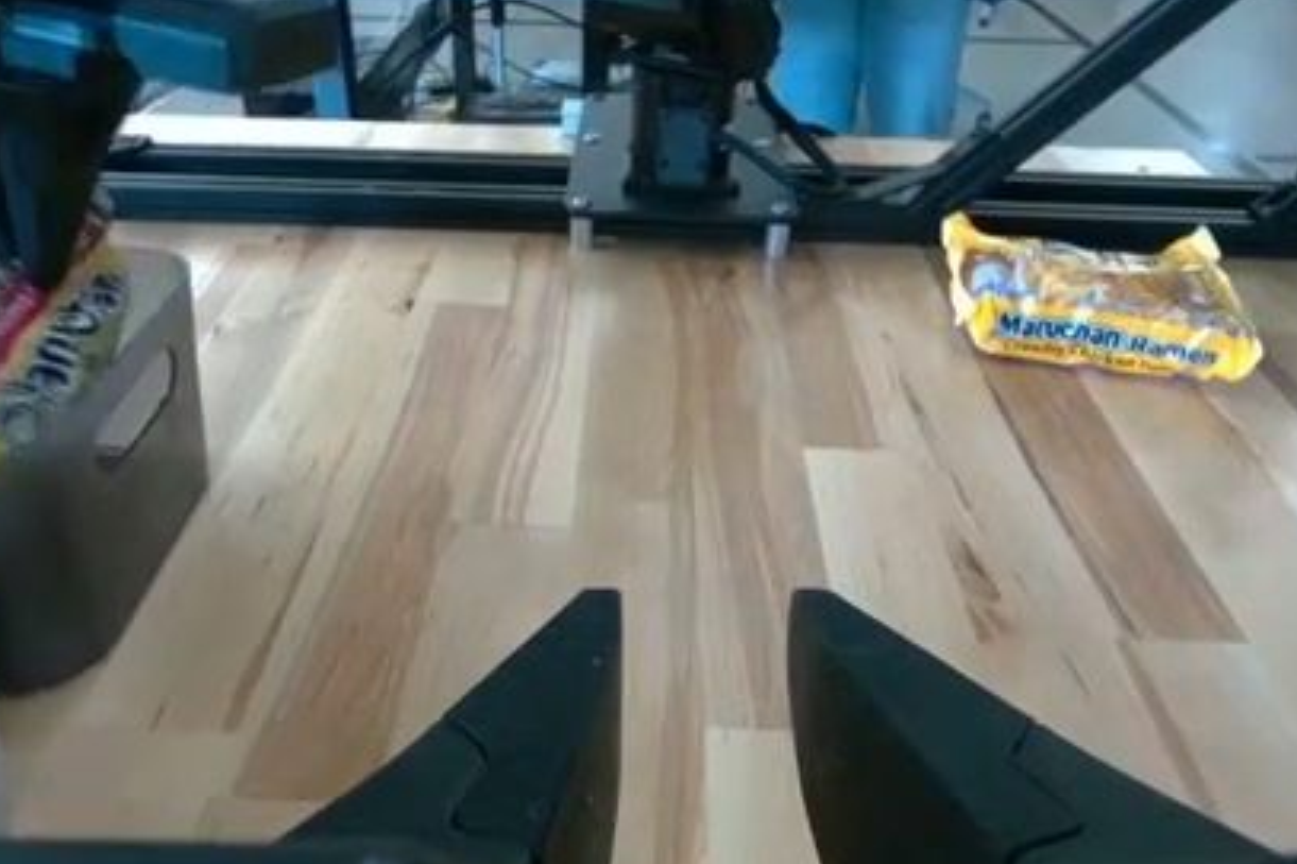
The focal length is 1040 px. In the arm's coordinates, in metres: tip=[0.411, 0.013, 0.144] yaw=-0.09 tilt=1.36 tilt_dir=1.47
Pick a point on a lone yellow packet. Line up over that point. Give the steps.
Lone yellow packet: at (1097, 307)
Where the gripper would land: below the picture
Offset right in the picture: about 0.199 m
Offset up in the picture: about 0.336 m
Picture right, in the arm's axes = (cos(yaw), sin(yaw)) = (cos(-0.09), sin(-0.09)) = (0.996, -0.090)
Picture up, in the arm's axes = (-sin(yaw), cos(yaw)) = (0.090, 0.996)
Move = offset right * picture right + offset up * picture up = 0.199 * (0.996, -0.090) + 0.336 * (0.090, 0.996) = (0.228, 0.317) m
Target = tip + move = (0.411, 0.013) + (0.228, 0.317) = (0.639, 0.330) m
Distance to move = sqrt(0.228^2 + 0.317^2) = 0.390 m
Already lined up (within 0.02 m)? 0.390 >= 0.02, so no
